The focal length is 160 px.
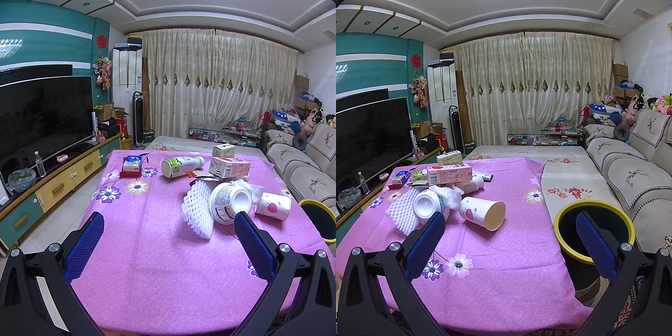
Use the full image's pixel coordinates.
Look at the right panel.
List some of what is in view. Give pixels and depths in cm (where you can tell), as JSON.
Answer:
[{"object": "sofa", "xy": [667, 181]}, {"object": "yellow-rimmed bin", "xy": [613, 219], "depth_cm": 37.4}, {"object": "paper cup", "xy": [483, 212], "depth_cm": 29.2}]

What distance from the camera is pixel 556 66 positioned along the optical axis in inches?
88.00

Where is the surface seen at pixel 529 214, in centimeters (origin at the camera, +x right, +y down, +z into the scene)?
(6.0, 10.9, 35.9)

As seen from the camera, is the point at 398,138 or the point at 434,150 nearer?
the point at 398,138

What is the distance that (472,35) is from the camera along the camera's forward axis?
2175 millimetres

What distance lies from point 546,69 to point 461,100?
1.644m

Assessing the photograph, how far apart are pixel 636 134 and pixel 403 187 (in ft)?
7.438

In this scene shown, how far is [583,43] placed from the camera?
1.875m

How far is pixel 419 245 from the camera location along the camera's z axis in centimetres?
7.2

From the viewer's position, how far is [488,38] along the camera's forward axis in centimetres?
222.9

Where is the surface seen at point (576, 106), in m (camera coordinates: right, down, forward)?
(1.272, -1.092, 2.457)

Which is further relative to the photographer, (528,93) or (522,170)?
(528,93)

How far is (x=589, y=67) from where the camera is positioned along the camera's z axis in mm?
2073

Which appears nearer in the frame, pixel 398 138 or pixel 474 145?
pixel 398 138

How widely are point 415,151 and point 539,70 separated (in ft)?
7.887

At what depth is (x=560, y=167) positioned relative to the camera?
1747mm

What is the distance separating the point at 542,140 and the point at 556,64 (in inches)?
55.43

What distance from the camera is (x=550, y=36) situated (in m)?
1.987
